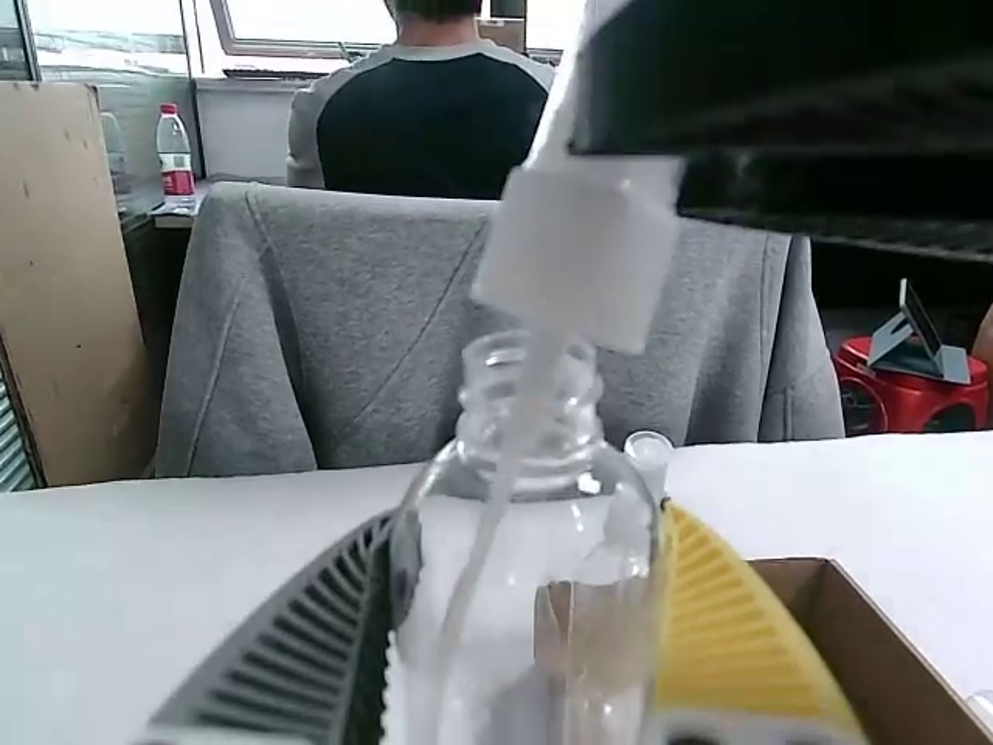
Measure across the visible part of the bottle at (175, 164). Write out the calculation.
Physical size ≈ 20.2 cm
Edge pixels: (167, 103), (182, 207)
Size in the image = sqrt((182 - 167)^2 + (207 - 103)^2) = 105 px
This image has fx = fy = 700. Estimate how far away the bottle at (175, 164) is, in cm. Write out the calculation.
Distance from the camera = focal length * physical size / size in the image = 700 * 20.2 / 105 = 134.7 cm
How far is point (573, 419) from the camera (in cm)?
10.4
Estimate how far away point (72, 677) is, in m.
0.33
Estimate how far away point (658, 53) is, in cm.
7.3
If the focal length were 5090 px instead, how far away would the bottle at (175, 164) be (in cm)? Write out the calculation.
Distance from the camera = focal length * physical size / size in the image = 5090 * 20.2 / 105 = 979.2 cm
